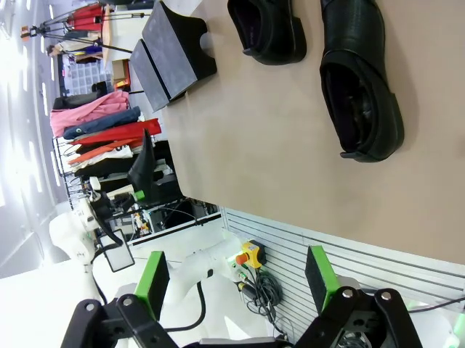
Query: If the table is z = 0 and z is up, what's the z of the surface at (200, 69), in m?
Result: It's 0.048 m up.
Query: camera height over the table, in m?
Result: It's 0.336 m up.
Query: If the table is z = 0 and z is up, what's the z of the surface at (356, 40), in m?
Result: Its height is 0.068 m.
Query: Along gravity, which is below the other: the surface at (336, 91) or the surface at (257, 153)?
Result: It's the surface at (257, 153).
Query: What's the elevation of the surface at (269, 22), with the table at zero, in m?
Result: It's 0.075 m up.
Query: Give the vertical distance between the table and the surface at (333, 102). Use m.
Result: It's 0.075 m up.
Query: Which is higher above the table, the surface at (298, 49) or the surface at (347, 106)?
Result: It's the surface at (347, 106).
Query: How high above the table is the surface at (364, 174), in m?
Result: Its height is 0.000 m.
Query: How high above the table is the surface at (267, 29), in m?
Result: Its height is 0.079 m.
